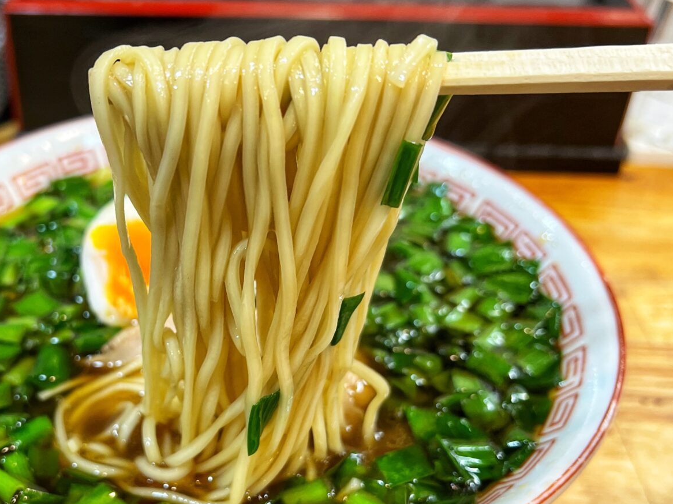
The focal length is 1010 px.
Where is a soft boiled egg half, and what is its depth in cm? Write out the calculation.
Location: (113, 264)
Endpoints: (109, 323), (113, 200)
Size in pixels = √((113 − 109)² + (323 − 200)²) = 123 px
Physical size ≈ 4.0 cm
Depth = focal length × physical size / size in pixels = 1010 × 4.0 / 123 = 32.8 cm
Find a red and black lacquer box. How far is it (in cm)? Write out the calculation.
Location: (324, 8)
Endpoints: (8, 3), (638, 43)
Size in pixels = √((638 − 8)² + (43 − 3)²) = 631 px
Physical size ≈ 25.4 cm
Depth = focal length × physical size / size in pixels = 1010 × 25.4 / 631 = 40.7 cm
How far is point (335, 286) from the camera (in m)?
0.24
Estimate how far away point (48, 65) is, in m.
0.41
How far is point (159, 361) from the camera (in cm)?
26.9
